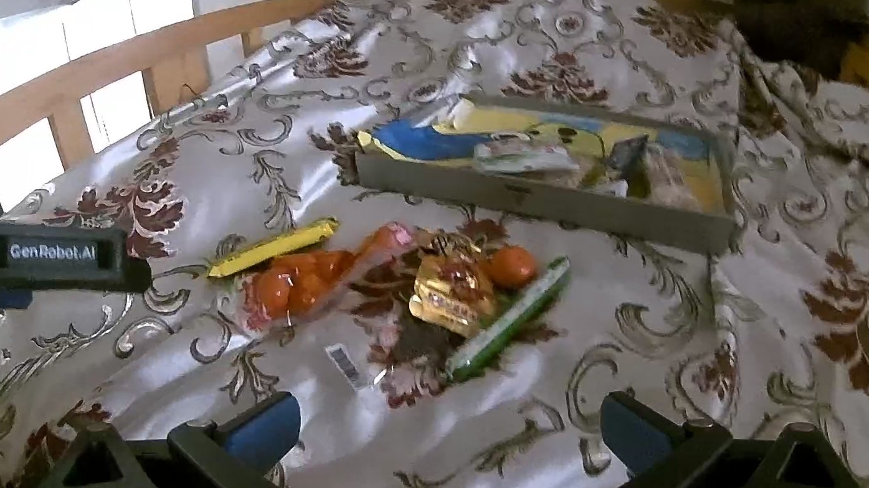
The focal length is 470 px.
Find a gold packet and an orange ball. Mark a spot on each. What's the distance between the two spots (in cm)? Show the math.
Gold packet: at (451, 287), depth ≈ 31.2 cm
Orange ball: at (511, 266), depth ≈ 33.8 cm
Difference across the image ≈ 4.6 cm
Depth difference = 33.8 - 31.2 = 2.6 cm
Straight-line distance = √(difference across the image² + depth difference²) = √(4.6² + 2.6²) = 5.3 cm
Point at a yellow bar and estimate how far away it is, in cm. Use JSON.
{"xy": [274, 248], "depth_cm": 31.3}
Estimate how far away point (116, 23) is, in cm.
134.8
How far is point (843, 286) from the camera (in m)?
0.271
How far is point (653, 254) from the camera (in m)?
0.353
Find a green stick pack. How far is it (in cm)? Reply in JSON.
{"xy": [511, 319], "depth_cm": 29.8}
